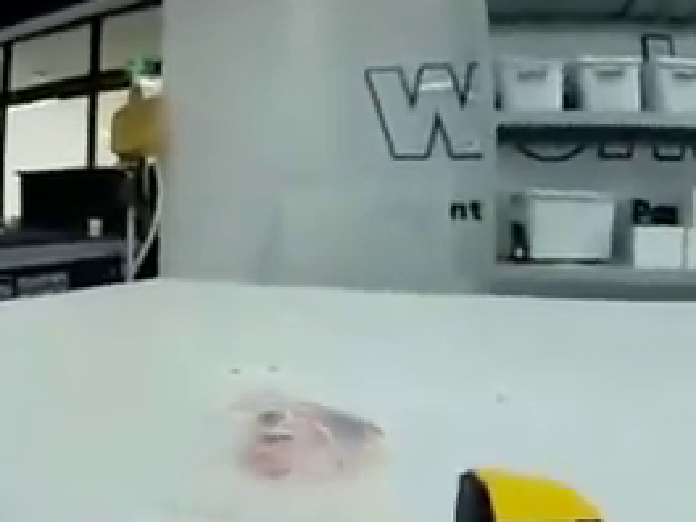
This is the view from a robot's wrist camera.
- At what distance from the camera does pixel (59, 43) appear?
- about 3.57 m
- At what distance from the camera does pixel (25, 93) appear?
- about 3.66 m
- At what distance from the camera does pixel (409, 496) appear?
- about 0.29 m
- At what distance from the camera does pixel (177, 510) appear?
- about 0.25 m
